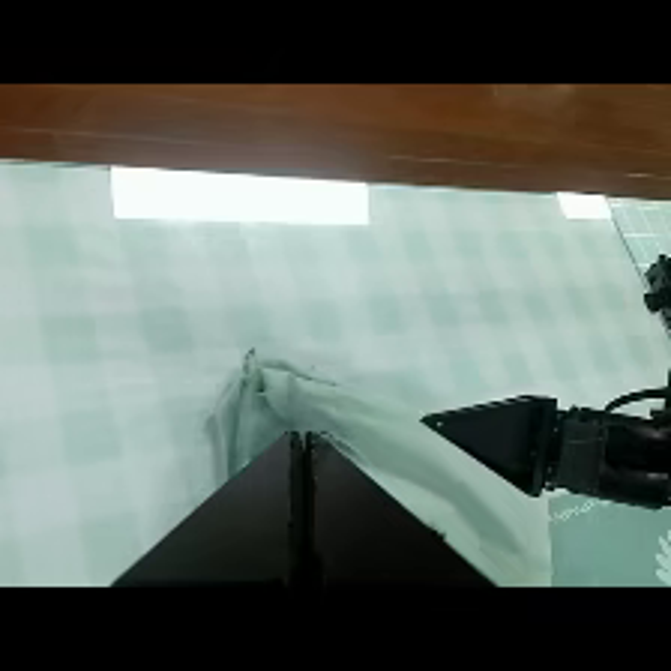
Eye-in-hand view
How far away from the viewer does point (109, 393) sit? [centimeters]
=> Somewhere near 52.2 centimeters.
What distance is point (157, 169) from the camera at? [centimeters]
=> Maybe 62.5 centimeters.
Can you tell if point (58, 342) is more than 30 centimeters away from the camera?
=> Yes.
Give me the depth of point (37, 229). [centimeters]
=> The camera is 54.4 centimeters from point (37, 229).
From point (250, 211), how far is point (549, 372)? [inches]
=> It's about 14.8 inches.
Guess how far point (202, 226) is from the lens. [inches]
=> 24.6 inches.
